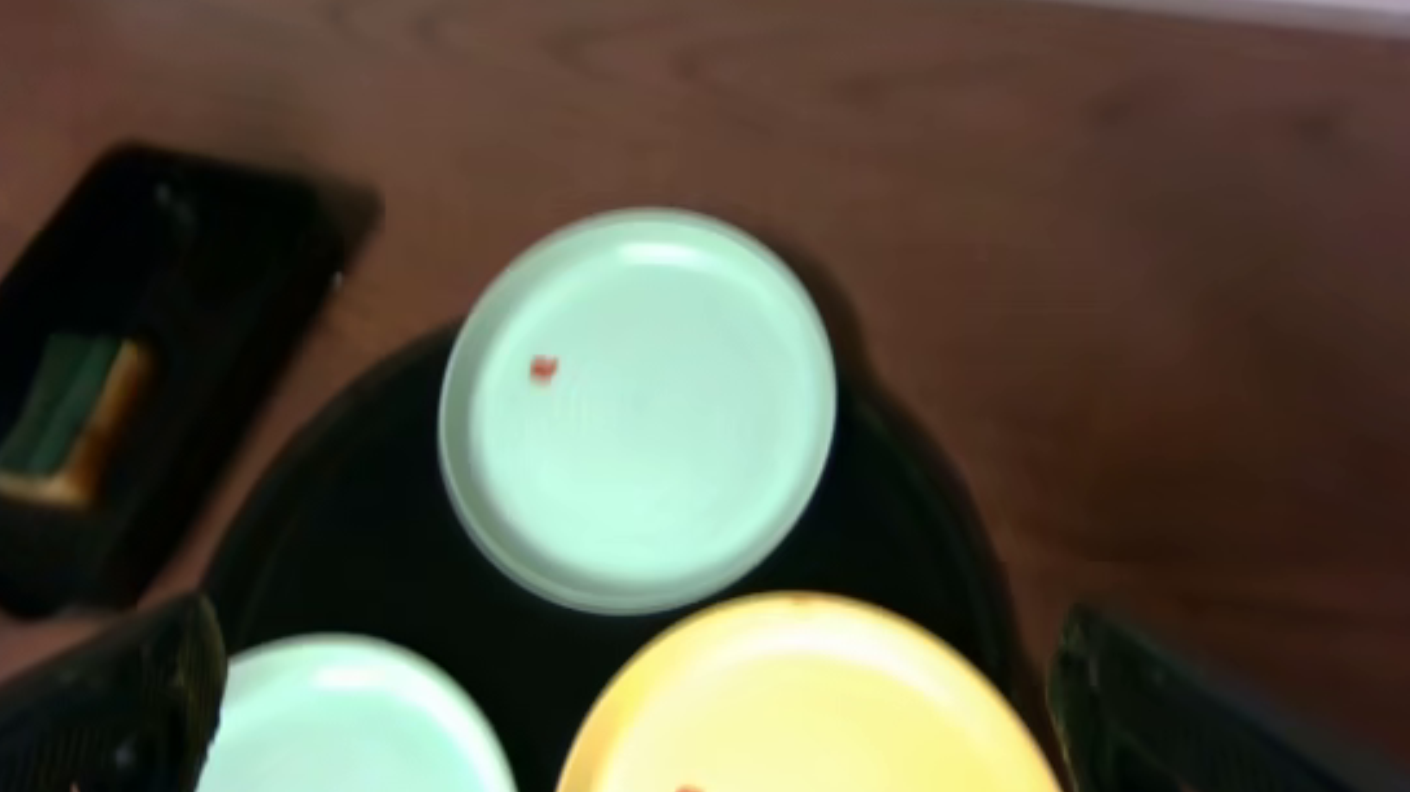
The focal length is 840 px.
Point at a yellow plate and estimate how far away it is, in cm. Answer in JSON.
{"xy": [798, 715], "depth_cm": 33.2}
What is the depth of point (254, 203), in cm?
52.7
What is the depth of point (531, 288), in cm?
42.1
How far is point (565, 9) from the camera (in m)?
0.558
